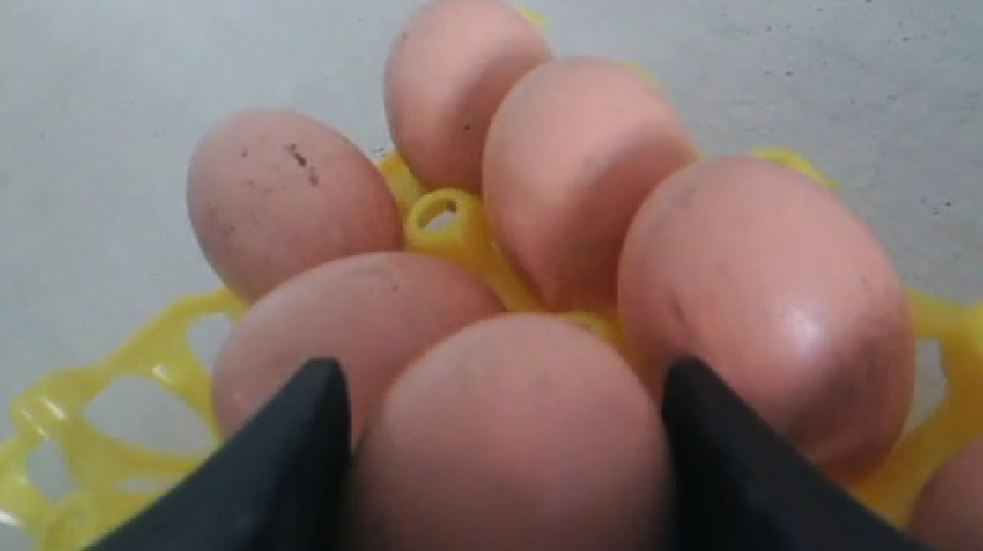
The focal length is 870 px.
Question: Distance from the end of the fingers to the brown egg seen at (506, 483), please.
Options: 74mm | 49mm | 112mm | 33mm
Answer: 33mm

